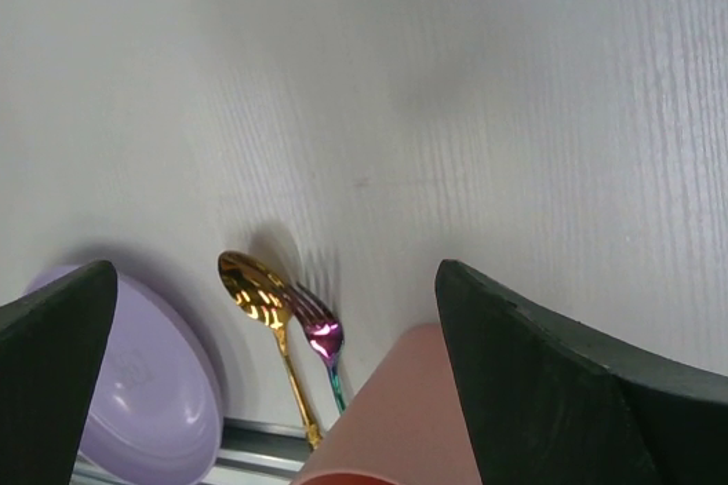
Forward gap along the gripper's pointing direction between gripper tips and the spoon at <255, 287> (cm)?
about 8.8 cm
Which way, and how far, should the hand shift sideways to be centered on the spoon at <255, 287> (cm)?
1.6 cm left
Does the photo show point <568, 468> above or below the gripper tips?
below
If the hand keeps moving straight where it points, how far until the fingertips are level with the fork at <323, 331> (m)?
about 0.069 m
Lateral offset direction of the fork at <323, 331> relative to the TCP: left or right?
right
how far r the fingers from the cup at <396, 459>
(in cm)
about 10.4 cm
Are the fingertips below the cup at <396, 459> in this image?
no
